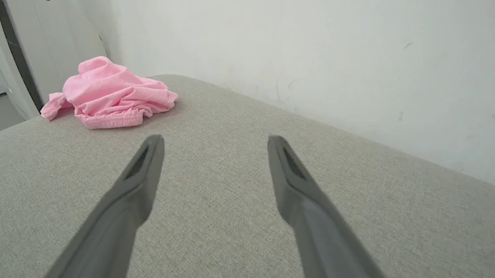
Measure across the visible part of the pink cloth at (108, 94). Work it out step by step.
True span ≈ 17.7 cm
Endpoints: (63, 86), (171, 107)
Apparent span = √((171 - 63)² + (107 - 86)²) = 110 px
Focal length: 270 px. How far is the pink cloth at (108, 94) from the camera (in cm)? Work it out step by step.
Distance = focal length · true span / apparent span = 270 · 17.7 / 110 = 43.4 cm
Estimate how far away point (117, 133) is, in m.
0.409
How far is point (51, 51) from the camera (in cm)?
91.1
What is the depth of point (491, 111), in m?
0.400
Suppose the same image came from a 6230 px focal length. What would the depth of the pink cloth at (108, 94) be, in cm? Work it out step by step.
Distance = focal length · true span / apparent span = 6230 · 17.7 / 110 = 1002.5 cm
